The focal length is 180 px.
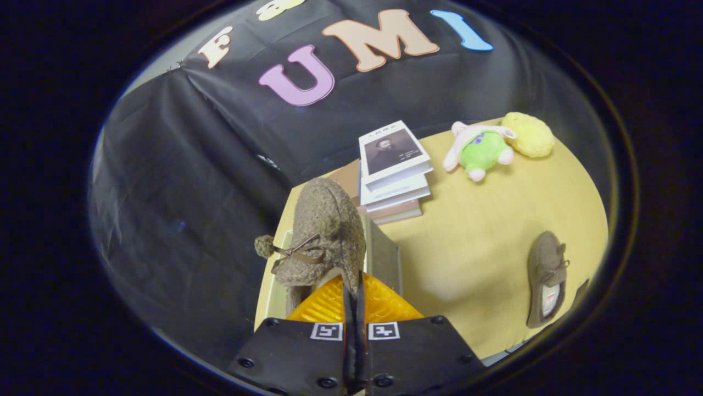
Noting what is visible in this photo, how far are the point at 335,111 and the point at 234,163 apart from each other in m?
0.556

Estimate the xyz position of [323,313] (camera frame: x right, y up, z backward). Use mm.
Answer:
(-18, -70, -84)

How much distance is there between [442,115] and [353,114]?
384mm

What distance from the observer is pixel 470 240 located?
1.039ft

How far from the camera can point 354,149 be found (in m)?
0.840

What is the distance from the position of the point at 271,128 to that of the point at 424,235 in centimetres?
86.2

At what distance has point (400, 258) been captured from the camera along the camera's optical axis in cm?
37.5

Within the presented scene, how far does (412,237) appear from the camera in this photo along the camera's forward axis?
1.283ft

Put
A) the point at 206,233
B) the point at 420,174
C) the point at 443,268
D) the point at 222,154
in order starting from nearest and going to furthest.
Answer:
the point at 443,268
the point at 420,174
the point at 206,233
the point at 222,154

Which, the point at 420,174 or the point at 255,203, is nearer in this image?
the point at 420,174

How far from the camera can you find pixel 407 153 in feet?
1.340

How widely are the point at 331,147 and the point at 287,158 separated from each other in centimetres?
26.6

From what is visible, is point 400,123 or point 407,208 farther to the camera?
point 400,123

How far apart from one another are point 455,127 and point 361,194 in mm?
412

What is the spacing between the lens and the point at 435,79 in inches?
18.71

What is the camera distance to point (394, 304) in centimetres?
9.1

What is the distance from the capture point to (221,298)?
1.454 feet

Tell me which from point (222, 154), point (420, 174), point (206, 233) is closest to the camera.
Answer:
point (420, 174)

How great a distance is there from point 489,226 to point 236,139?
3.595 ft

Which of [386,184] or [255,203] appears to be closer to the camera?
[386,184]

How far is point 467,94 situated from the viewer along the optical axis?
488 mm

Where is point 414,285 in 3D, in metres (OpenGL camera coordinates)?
(0.120, -0.189, -0.323)

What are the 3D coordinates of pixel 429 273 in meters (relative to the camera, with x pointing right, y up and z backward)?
(0.150, -0.160, -0.324)
